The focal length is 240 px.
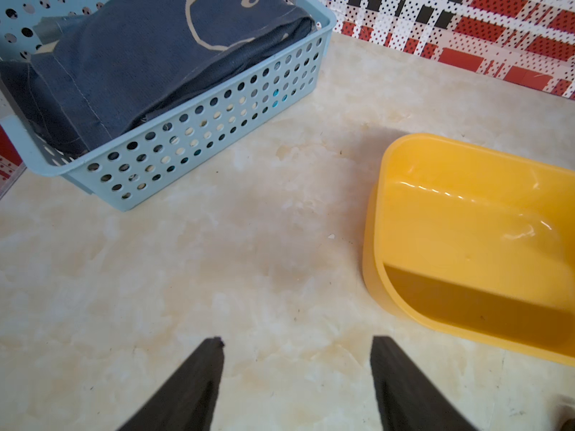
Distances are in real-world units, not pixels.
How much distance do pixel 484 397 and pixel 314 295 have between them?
0.17 meters

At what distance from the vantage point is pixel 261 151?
0.28 meters

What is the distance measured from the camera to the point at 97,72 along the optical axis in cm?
21.7

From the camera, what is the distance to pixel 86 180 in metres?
0.19

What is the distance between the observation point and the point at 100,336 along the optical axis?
0.679 feet

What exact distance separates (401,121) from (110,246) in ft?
1.18

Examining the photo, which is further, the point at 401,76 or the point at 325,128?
the point at 401,76

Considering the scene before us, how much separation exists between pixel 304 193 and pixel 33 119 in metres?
0.24

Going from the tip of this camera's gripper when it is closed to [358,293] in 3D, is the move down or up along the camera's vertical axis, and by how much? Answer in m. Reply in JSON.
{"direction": "down", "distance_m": 0.020}

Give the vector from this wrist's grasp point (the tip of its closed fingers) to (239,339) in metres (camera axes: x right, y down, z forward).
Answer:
(-0.044, 0.051, 0.116)

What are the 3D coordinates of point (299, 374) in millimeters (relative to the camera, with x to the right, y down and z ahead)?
(10, 125, 205)

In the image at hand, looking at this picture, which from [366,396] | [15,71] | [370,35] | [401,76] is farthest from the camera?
[370,35]

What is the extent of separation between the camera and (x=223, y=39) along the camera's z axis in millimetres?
220

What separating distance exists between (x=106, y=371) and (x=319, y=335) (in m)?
0.17

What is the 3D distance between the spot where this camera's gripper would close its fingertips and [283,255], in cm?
14.6

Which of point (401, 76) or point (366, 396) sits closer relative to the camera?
point (366, 396)

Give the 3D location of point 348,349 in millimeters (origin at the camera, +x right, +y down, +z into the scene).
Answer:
(54, 111, 213)

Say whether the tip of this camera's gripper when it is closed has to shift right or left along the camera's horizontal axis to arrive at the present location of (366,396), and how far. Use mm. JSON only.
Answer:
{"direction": "right", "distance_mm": 63}

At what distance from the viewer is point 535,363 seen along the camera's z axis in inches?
8.49

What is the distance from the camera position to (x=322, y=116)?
0.31m

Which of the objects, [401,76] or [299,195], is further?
[401,76]

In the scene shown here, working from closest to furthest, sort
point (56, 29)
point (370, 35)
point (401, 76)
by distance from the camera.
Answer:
point (56, 29) < point (401, 76) < point (370, 35)

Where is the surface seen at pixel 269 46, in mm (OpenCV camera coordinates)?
(-16, -148, 225)

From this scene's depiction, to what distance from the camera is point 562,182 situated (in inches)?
8.87

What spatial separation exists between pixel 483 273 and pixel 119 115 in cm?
36.7

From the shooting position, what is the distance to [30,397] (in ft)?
0.62

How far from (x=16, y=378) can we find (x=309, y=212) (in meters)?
0.27
